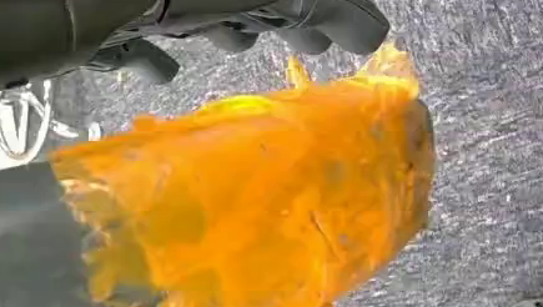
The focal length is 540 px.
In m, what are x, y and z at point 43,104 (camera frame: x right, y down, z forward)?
(-0.451, -0.097, 1.036)

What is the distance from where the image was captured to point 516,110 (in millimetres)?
501

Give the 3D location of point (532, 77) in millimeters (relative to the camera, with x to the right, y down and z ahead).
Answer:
(233, -67, 490)

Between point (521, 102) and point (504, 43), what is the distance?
57mm

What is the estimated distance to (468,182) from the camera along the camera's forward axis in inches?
20.90

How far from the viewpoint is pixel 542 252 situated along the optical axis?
491 mm

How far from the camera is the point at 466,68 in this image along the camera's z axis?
0.53m

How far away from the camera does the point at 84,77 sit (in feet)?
3.14

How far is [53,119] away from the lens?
40.48 inches

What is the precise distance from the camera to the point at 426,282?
1.852 ft

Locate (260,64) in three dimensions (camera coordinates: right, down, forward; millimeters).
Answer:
(-15, -112, 683)

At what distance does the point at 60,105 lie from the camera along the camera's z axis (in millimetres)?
1011

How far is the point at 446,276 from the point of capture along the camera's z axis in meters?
0.55
